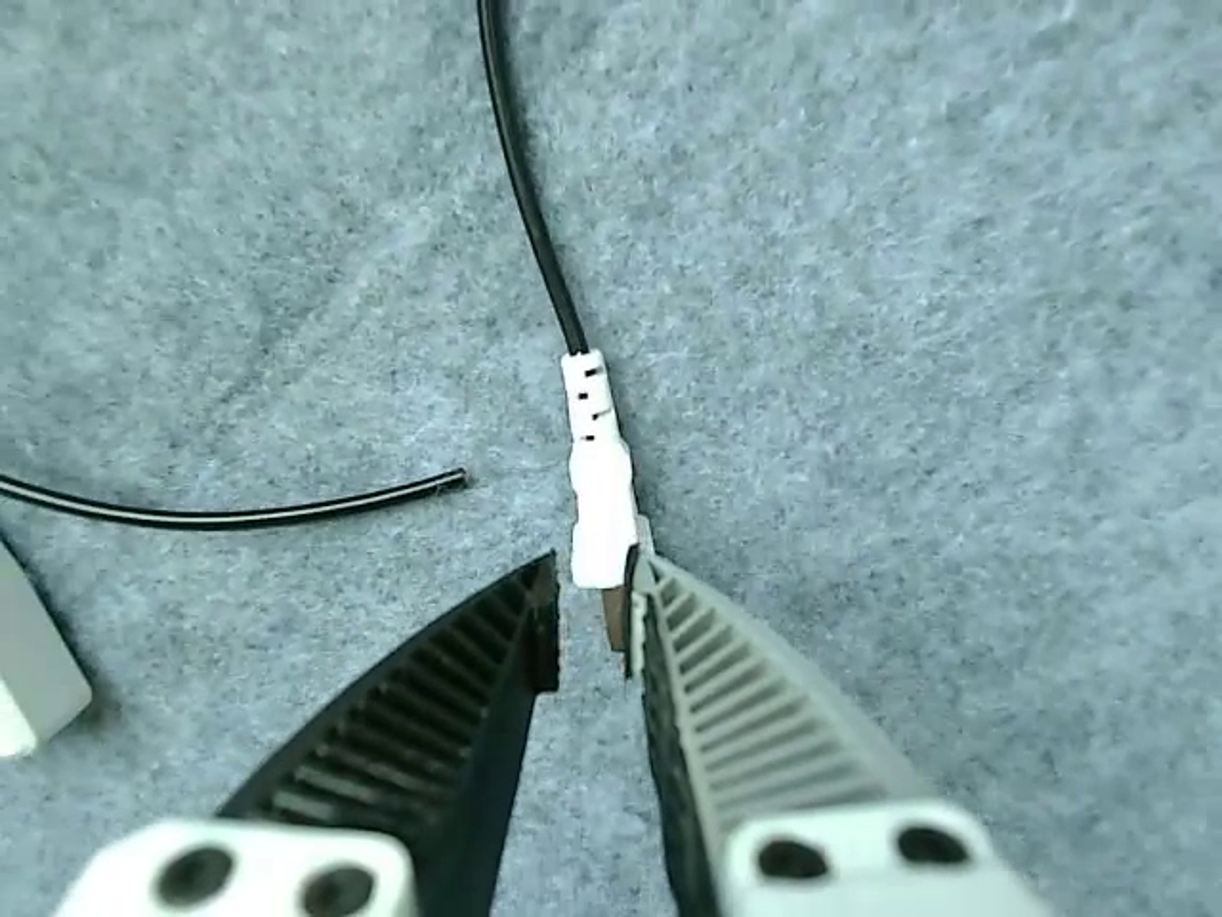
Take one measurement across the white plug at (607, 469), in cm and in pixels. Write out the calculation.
True size ≈ 1.1 cm
Endpoints: (569, 471), (632, 468)
Size in pixels = √((632 − 569)² + (471 − 468)²) = 63 px
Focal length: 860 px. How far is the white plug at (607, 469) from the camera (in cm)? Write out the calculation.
Depth = focal length × true size / size in pixels = 860 × 1.1 / 63 = 15.0 cm
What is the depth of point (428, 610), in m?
0.174
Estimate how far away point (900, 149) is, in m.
0.137
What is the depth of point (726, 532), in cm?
16.4
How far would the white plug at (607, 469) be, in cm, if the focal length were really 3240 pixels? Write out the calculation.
Depth = focal length × true size / size in pixels = 3240 × 1.1 / 63 = 56.6 cm
